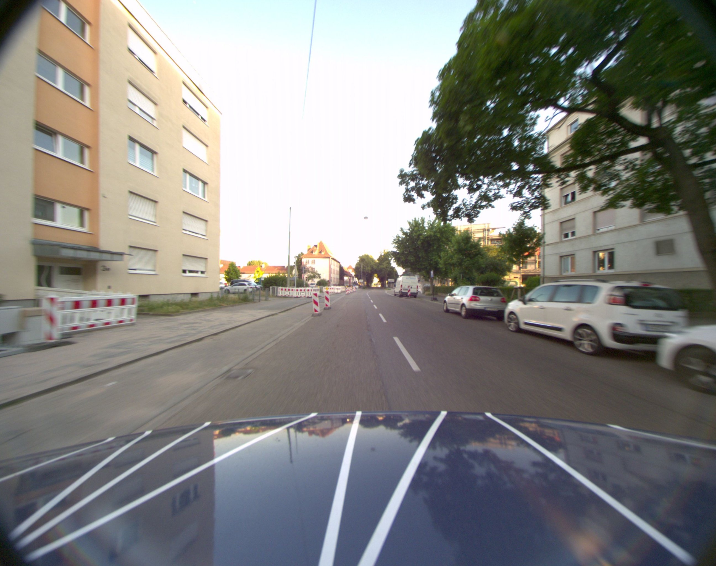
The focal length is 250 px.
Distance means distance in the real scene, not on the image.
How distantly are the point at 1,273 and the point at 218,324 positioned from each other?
265 inches

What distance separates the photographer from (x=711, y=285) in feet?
22.7

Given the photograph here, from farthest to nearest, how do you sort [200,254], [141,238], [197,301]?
[200,254]
[197,301]
[141,238]

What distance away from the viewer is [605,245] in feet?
59.9

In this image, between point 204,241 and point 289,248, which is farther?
point 289,248

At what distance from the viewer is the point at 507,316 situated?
8.33m

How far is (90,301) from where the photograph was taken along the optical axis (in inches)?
364

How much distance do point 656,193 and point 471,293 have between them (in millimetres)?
8569

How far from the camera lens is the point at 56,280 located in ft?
33.8

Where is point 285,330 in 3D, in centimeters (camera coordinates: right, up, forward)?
(-278, -168, 943)

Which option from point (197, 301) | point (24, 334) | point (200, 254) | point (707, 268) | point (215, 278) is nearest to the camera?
point (24, 334)

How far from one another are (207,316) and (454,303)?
12.0 m

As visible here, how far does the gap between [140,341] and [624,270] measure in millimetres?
26129

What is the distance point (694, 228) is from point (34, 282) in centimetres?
2140

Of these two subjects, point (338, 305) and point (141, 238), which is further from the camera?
point (338, 305)

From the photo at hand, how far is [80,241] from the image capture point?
425 inches

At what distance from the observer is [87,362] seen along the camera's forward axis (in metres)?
5.28

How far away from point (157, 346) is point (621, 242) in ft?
84.7

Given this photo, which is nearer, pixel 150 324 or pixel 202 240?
pixel 150 324

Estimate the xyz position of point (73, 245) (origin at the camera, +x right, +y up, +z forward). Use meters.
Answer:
(-11.99, 1.68, 10.54)

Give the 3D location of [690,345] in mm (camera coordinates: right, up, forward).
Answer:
(4738, -854, 3596)

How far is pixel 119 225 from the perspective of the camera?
39.8ft

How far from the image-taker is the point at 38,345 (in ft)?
20.3
